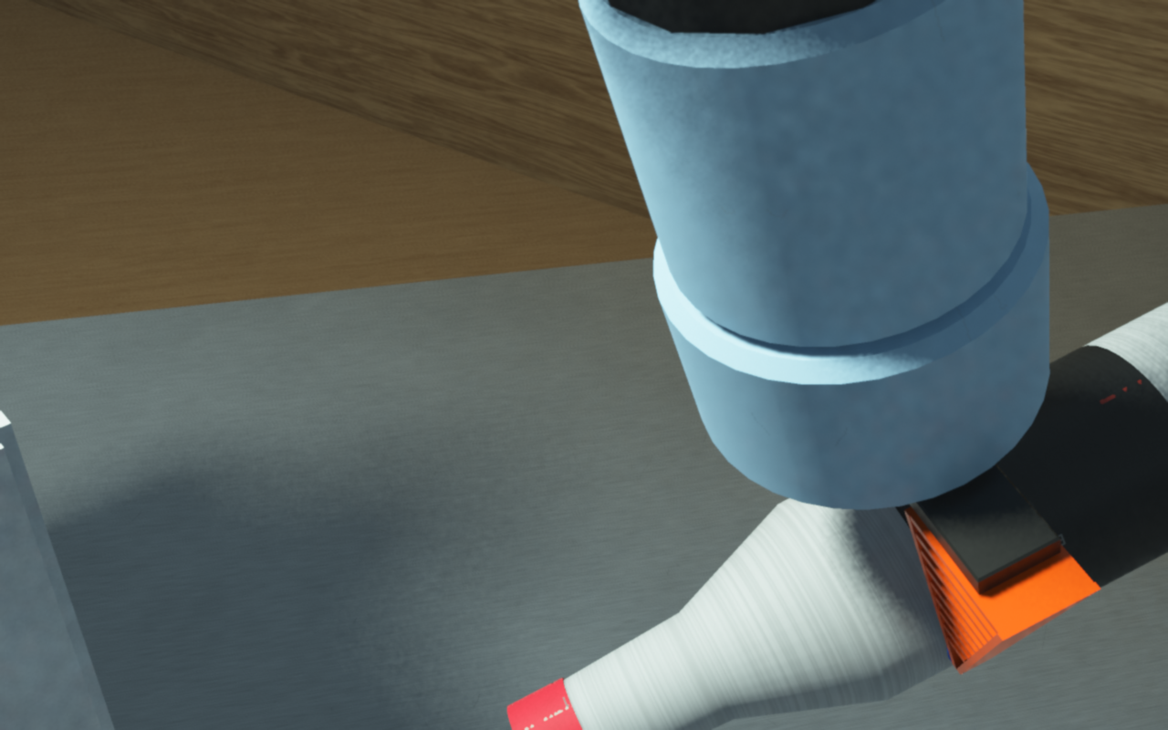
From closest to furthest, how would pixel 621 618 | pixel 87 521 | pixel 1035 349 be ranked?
1. pixel 1035 349
2. pixel 621 618
3. pixel 87 521

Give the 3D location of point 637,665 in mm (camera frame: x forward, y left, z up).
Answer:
(321, -14, -80)

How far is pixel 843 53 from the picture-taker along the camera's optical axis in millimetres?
168

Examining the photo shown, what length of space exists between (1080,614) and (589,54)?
2.178 metres

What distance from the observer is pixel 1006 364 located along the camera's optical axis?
226 millimetres

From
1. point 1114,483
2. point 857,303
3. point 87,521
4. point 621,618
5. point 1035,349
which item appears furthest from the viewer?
point 87,521

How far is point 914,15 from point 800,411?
83 mm

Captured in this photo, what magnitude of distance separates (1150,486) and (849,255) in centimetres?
15.8

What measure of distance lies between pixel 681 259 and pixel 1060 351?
0.652 m

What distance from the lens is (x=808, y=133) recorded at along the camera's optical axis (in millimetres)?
178

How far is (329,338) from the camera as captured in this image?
797mm

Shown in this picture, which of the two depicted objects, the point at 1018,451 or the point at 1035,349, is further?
the point at 1018,451

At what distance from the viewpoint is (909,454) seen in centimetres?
23.2

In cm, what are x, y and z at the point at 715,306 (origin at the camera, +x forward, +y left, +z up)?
(22.1, -2.4, 1.1)

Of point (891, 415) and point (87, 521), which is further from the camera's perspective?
point (87, 521)

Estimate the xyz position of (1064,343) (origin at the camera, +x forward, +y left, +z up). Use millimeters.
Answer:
(806, -323, 14)

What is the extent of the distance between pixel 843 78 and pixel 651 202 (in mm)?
53

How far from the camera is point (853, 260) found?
0.198 meters

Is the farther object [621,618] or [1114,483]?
[621,618]

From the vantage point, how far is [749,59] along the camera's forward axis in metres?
0.170

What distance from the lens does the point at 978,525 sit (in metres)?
0.241

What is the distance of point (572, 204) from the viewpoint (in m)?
2.794

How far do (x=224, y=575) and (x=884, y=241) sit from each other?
50.4 cm
